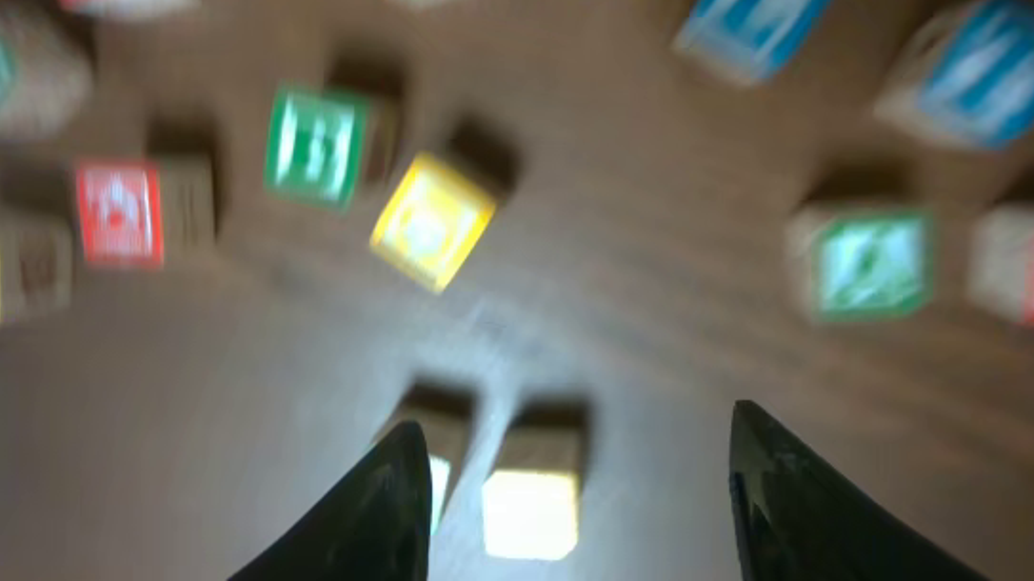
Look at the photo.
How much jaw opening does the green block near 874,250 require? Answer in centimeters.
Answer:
Around 3.2 cm across.
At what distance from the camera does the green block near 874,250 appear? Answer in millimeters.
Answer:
It's roughly 183 mm from the lens.
